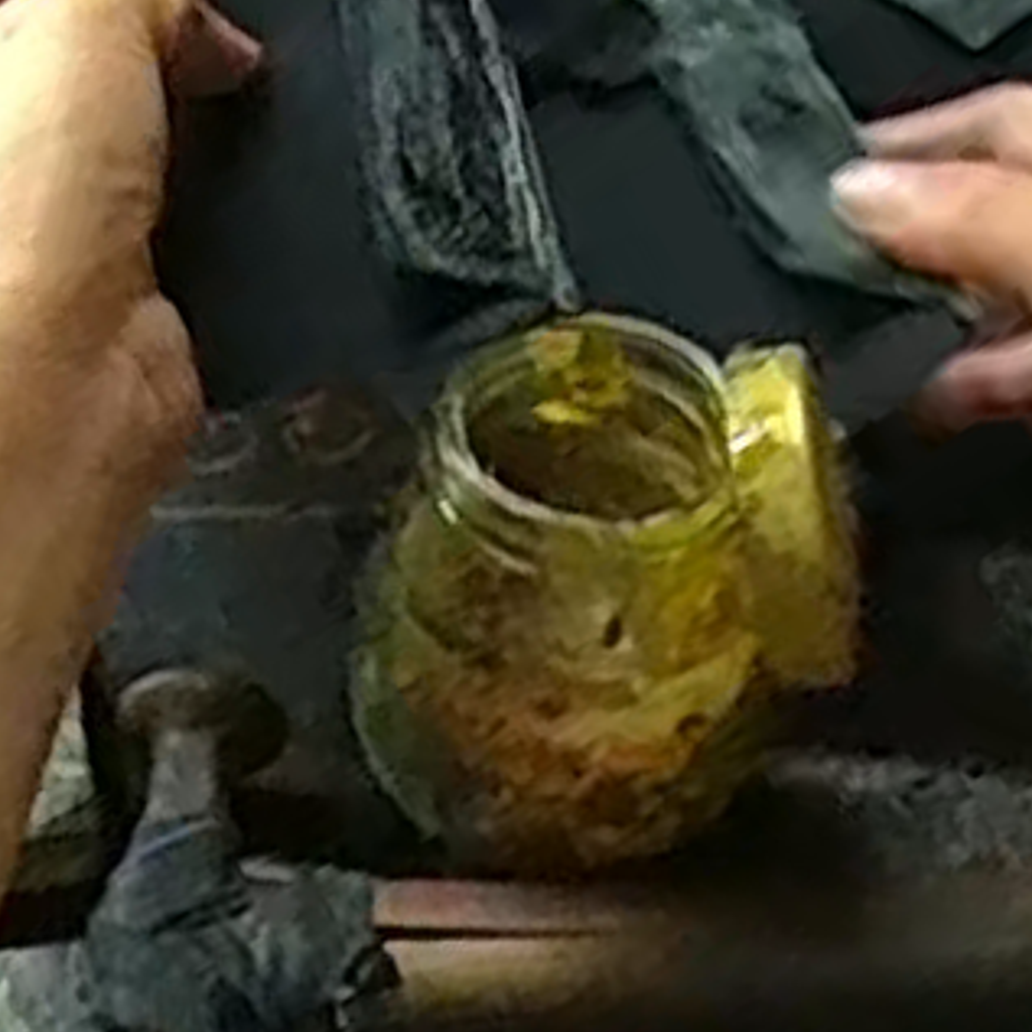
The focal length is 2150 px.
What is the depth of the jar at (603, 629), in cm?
35.7
